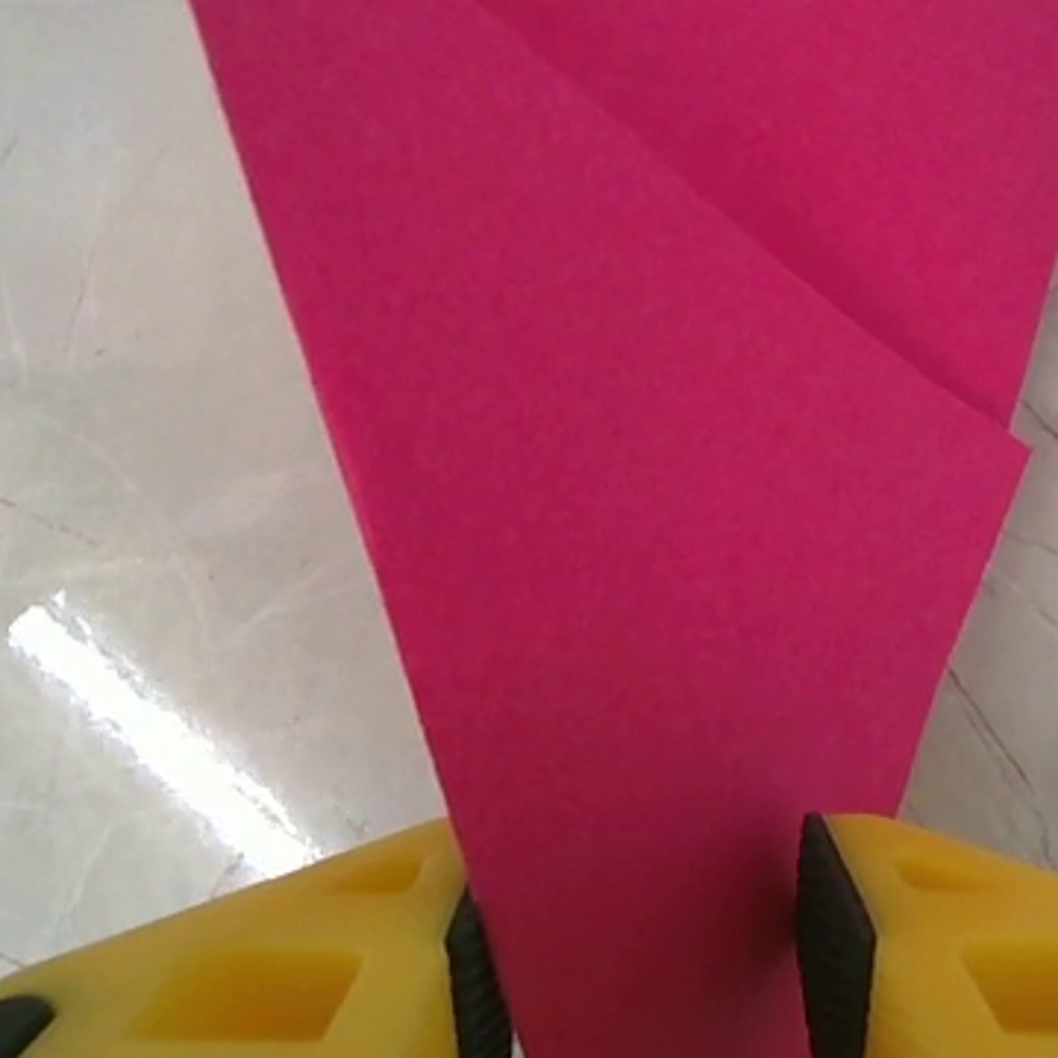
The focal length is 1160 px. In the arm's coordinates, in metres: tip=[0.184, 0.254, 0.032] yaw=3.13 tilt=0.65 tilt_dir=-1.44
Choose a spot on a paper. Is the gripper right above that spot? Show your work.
Paper: at (662, 66)
Where the gripper would land: (659, 870)
Error right in the picture ≈ 0.000 m
Error up in the picture ≈ 0.078 m
Picture right, in the arm's axes = (cos(yaw), sin(yaw)) = (cos(3.13), sin(3.13)) = (-1.000, 0.012)
Picture up, in the arm's axes = (-sin(yaw), cos(yaw)) = (-0.012, -1.000)
Move = error right · picture right + error up · picture up = 0.000 · (-1.000, 0.012) + 0.078 · (-0.012, -1.000) = (-0.001, -0.078) m
Goal = tip + move = (0.184, 0.254) + (-0.001, -0.078) = (0.183, 0.176) m
Length of the move = √((-0.001)² + (-0.078)²) = 0.078 m
Lined up (within 0.02 m)? 0.078 ≥ 0.02, so no
